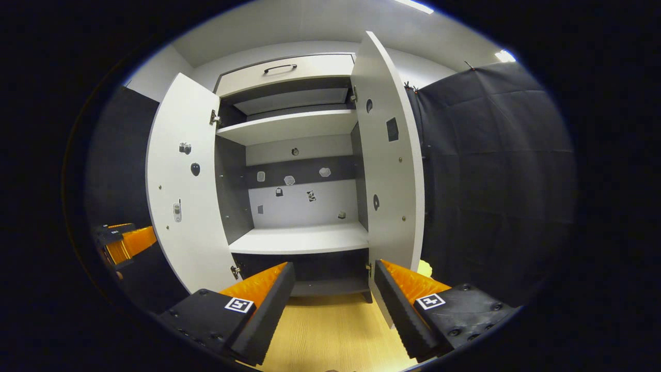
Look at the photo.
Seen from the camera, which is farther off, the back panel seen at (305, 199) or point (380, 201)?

back panel seen at (305, 199)

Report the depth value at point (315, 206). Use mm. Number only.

681

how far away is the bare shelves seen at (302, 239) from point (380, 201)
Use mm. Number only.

322

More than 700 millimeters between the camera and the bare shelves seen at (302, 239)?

No

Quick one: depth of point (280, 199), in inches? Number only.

26.5

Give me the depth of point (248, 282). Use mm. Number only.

94

